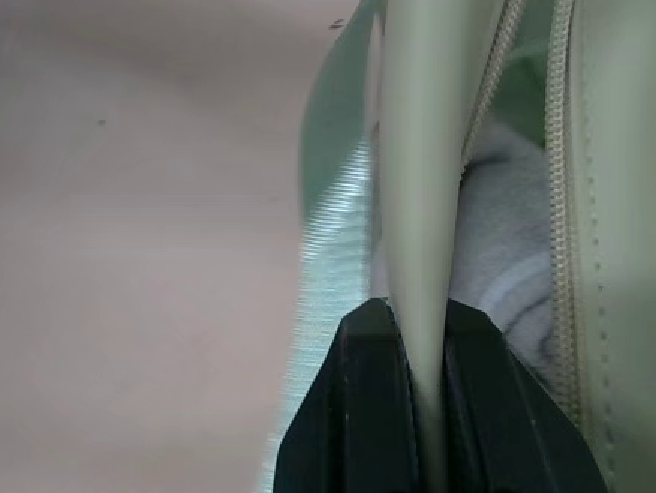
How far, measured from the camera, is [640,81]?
0.098m

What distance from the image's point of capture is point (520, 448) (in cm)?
6.1

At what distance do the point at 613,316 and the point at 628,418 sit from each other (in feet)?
0.048

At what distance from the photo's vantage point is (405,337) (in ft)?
0.244

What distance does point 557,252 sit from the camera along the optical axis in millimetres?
85

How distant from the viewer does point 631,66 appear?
9.8 centimetres

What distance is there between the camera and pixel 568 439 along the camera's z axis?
0.207ft

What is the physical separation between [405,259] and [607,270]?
1.31 inches

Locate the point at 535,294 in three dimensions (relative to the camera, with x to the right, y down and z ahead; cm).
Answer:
(3.6, 0.8, 10.0)

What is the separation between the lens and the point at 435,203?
3.08 inches

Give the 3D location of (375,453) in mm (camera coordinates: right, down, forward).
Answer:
(5, 21, 60)

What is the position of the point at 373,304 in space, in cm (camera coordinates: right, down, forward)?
(0.6, 0.8, 7.9)

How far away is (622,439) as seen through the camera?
3.16 inches

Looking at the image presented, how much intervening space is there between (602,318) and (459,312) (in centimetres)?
2.4

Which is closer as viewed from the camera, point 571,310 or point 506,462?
point 506,462

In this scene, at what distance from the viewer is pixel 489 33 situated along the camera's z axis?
89 millimetres

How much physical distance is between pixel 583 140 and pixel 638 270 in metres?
0.022
